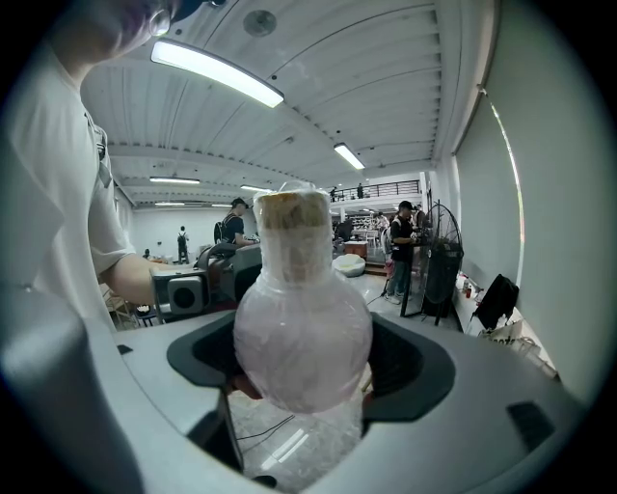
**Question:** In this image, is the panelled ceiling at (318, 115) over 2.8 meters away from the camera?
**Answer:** nope

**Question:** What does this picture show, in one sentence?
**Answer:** It shows a plastic-wrapped, flask-shaped object in front of a gripper's camera, in a large, bright indoor workspace with several people.

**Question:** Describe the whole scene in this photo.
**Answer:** A fisheye view from a gripper shows a rounded, narrow-necked object wrapped in clear plastic, right in front of the camera. A person in a white top stands close by on the left, and other people are spread around a large room behind. The room has a pale ceiling with long bright lights, a big black fan on the right and a railed upper level at the back.

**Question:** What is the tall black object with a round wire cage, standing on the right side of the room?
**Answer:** A standing fan

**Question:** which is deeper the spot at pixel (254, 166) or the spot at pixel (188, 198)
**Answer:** the spot at pixel (188, 198)

